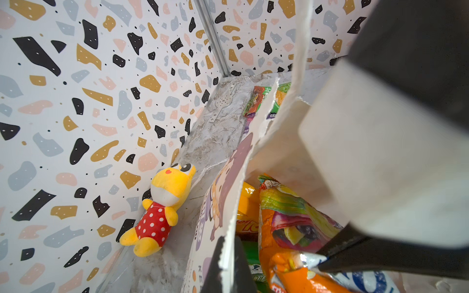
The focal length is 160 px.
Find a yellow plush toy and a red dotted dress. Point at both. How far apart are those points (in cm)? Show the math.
Yellow plush toy: pixel (170, 188), depth ≈ 36.7 cm
Red dotted dress: pixel (154, 227), depth ≈ 35.1 cm
Offset in the image plane ≈ 8.0 cm
Depth offset = 36.7 - 35.1 = 1.6 cm
Distance = sqrt(offset in the image plane^2 + depth offset^2) = sqrt(8.0^2 + 1.6^2) = 8.2 cm
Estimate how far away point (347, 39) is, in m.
0.515
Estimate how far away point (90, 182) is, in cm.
36.1
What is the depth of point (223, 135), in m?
0.516
